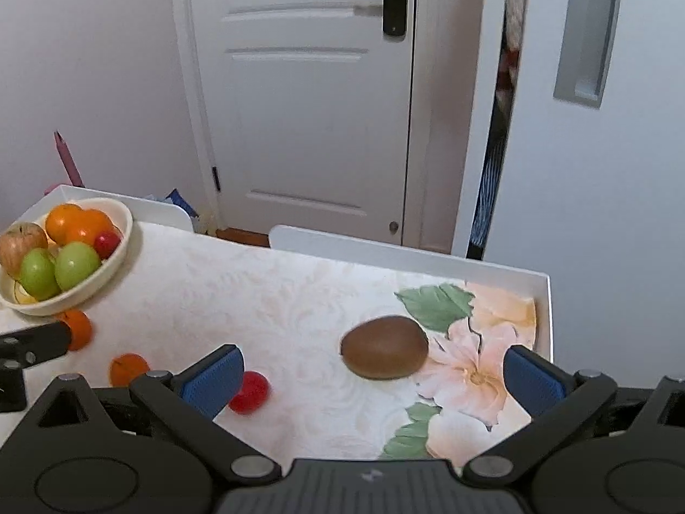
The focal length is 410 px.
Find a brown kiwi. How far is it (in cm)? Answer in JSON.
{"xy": [384, 347], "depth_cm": 29.2}
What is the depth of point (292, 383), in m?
0.300
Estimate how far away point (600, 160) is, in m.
0.334
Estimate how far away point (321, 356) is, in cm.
32.0
